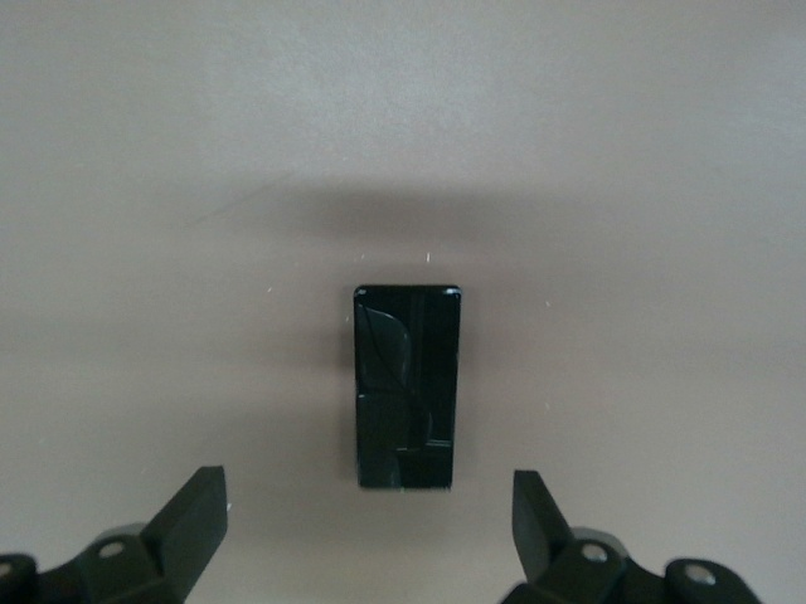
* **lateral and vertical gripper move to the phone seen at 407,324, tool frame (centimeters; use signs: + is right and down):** 1.3, -2.7
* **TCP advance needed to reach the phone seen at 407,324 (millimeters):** 170
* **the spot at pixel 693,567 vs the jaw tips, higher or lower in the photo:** lower
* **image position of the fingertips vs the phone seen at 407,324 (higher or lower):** lower
